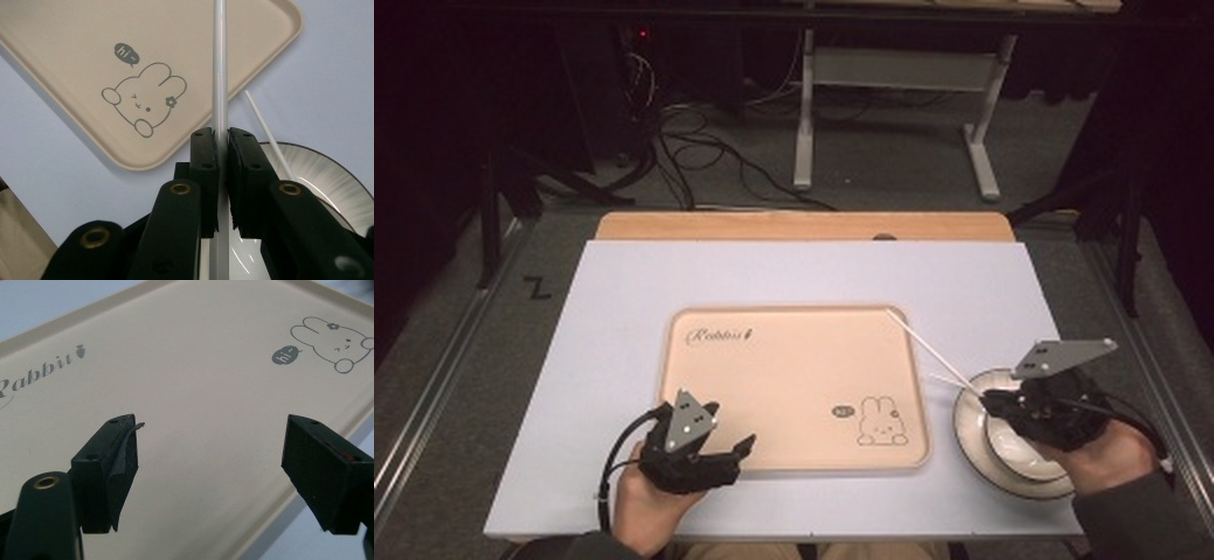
What distance is the beige tray at <56, 40> from the camera at?
around 271 mm
how far between the beige tray at <56, 40> and the white bowl at <330, 180>
around 302 mm
Tell me if the surface at <25, 171> is nearer to the camera than 500 mm. (Y/N)
Y
What is the distance between the camera and the surface at <177, 62>?
around 267 mm
The white bowl at <330, 180> is how far from the camera?
around 215 mm
Depth estimate for the surface at <365, 148>, please.
around 250 mm
What's the depth of the surface at <115, 117> in this frame?
around 246 mm
what depth is the surface at <106, 177> at
around 230 mm
